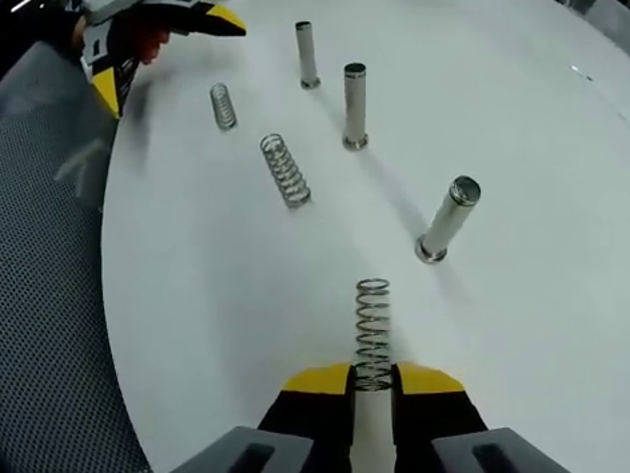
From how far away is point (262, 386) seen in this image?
0.402 ft

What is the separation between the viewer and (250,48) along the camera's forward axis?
27.0cm

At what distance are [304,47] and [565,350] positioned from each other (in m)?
0.265

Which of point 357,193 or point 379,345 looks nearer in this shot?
point 379,345

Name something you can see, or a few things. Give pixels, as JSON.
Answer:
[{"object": "mesh chair", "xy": [32, 328]}]

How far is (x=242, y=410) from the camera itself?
118mm

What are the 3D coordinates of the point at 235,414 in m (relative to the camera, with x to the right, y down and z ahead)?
(-0.043, 0.087, 0.117)

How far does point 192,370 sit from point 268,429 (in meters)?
0.087

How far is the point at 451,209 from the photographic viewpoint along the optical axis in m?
0.097

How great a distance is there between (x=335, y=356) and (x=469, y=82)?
0.819 ft

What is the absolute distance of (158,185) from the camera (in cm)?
19.1

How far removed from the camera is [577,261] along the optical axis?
0.397 ft

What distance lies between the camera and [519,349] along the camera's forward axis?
10.9cm

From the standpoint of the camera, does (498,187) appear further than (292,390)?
Yes

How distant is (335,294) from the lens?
0.452 ft

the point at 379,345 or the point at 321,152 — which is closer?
the point at 379,345

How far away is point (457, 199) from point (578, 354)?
12.7 centimetres

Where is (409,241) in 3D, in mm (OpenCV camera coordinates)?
(50, 2, 144)
